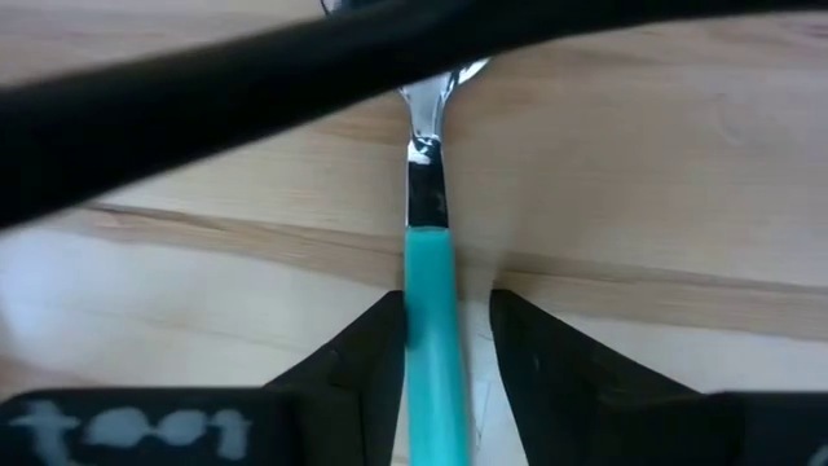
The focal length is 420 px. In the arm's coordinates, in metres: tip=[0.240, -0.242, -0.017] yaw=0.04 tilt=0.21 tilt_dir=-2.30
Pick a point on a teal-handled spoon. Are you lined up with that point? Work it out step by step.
Teal-handled spoon: pixel (430, 298)
Going straight down, the gripper lands at: (456, 308)
Error right in the image ≈ -0.007 m
Error up in the image ≈ 0.003 m
Image right, in the arm's axes = (cos(yaw), sin(yaw)) = (cos(0.04), sin(0.04)) = (0.999, 0.040)
Image up, in the arm's axes = (-sin(yaw), cos(yaw)) = (-0.040, 0.999)
Move = error right × image right + error up × image up = -0.007 × (0.999, 0.040) + 0.003 × (-0.040, 0.999) = (-0.007, 0.003) m
Goal = tip + move = (0.240, -0.242) + (-0.007, 0.003) = (0.233, -0.239) m
Length of the move = √((-0.007)² + 0.003²) = 0.008 m
Lined up (within 0.02 m)? 0.008 < 0.02, so yes
